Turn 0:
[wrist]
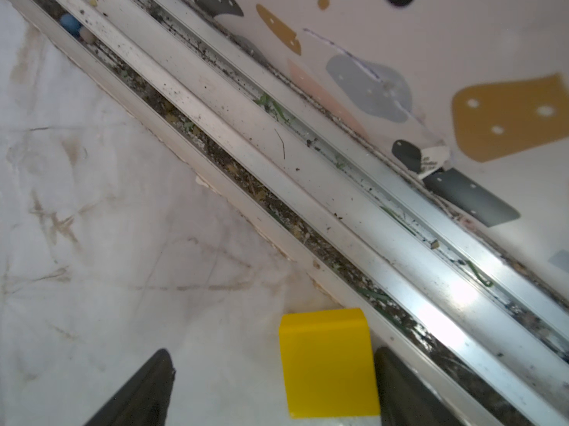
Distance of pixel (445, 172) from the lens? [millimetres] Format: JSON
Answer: {"estimate_mm": 117}
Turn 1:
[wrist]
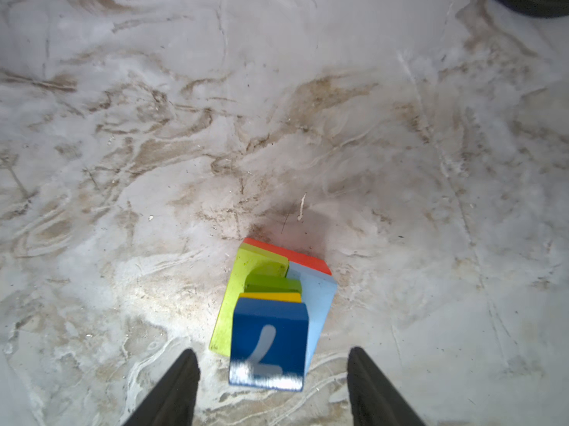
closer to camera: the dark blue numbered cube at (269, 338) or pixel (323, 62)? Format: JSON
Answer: {"estimate": "dark blue numbered cube at (269, 338)"}
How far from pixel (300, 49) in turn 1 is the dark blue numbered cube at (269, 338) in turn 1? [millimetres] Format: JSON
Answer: {"estimate_mm": 171}
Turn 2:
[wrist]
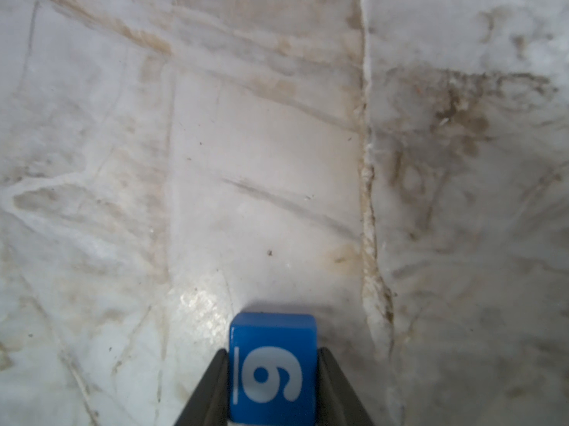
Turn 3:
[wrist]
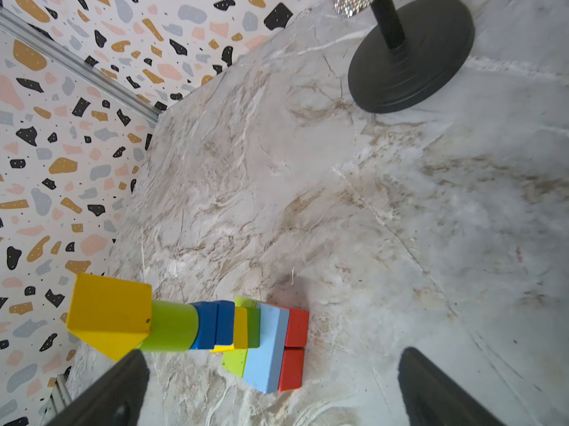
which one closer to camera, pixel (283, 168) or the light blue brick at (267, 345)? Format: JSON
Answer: {"estimate": "light blue brick at (267, 345)"}
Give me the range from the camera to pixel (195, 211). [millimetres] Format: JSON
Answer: {"estimate_mm": 449}
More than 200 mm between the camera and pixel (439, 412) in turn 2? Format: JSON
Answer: {"estimate": false}
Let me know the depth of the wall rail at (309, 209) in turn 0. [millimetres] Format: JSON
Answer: {"estimate_mm": 120}
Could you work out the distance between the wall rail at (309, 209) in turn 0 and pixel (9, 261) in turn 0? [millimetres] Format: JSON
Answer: {"estimate_mm": 148}
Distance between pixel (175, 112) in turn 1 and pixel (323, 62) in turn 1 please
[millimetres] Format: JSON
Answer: {"estimate_mm": 108}
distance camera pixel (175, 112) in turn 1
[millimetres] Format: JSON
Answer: {"estimate_mm": 181}
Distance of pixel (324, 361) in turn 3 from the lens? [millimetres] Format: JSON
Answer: {"estimate_mm": 223}
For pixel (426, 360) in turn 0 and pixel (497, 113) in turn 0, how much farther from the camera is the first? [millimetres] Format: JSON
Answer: {"estimate_mm": 39}
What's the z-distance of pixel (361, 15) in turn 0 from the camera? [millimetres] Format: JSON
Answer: {"estimate_mm": 79}
